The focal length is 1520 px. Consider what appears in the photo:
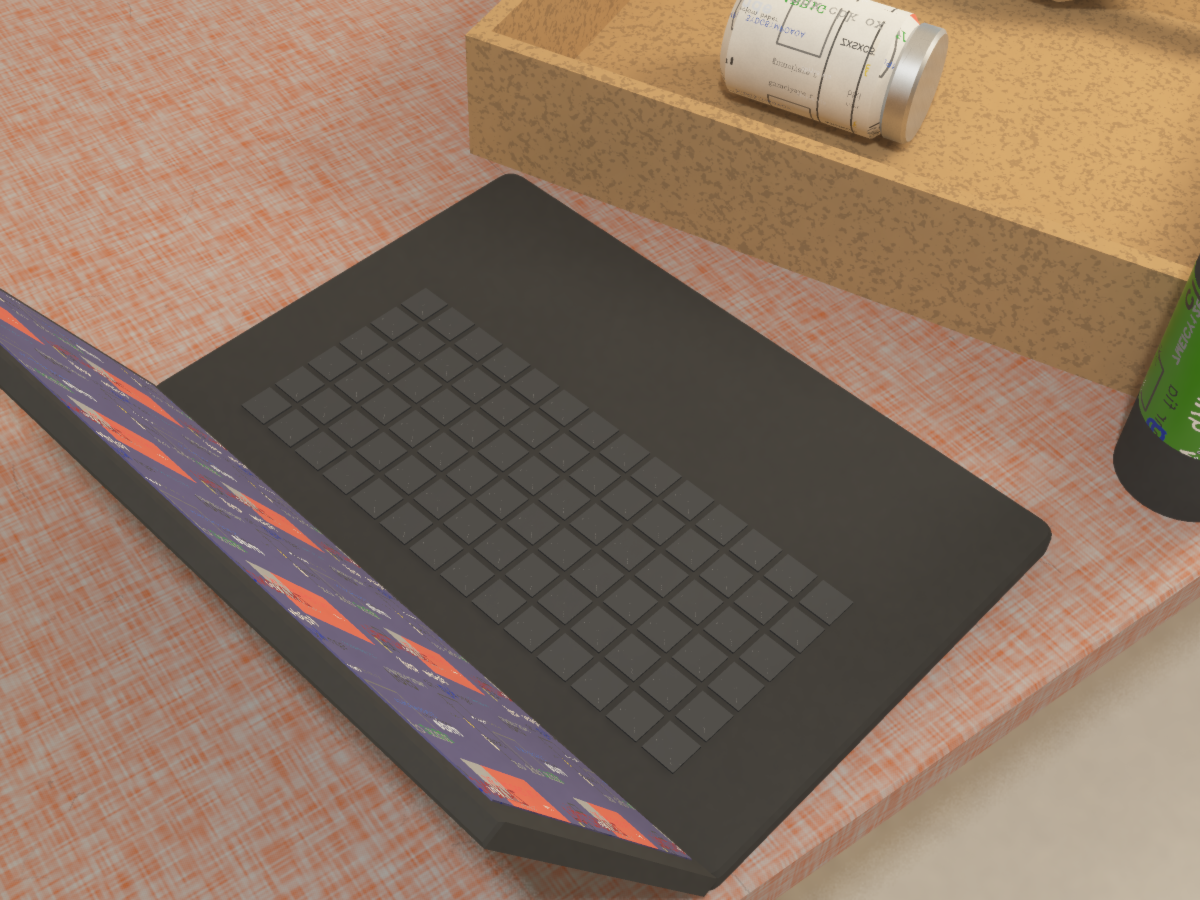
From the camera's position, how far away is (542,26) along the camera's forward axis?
0.831 metres

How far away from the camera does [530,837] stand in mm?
377

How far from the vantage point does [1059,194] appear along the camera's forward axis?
0.820 metres

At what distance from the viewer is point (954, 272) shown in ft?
2.387

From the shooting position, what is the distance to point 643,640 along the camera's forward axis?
0.612 metres

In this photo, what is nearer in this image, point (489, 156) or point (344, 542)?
point (344, 542)

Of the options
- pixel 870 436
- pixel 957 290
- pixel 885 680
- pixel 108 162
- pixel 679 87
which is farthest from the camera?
pixel 679 87

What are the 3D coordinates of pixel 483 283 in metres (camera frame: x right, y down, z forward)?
(-0.057, -0.082, 0.746)

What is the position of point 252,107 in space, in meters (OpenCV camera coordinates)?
(-0.195, -0.192, 0.852)

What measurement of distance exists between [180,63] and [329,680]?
59.3cm

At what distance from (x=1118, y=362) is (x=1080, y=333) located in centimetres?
2.3

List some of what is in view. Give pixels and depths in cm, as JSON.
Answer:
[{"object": "jar", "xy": [836, 62], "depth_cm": 80.2}]

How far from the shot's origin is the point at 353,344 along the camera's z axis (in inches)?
28.12

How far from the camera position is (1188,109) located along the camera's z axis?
874 mm

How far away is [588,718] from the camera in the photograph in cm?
58.7

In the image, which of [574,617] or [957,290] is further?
[957,290]

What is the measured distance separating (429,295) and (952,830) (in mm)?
767

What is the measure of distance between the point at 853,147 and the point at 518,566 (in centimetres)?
34.6
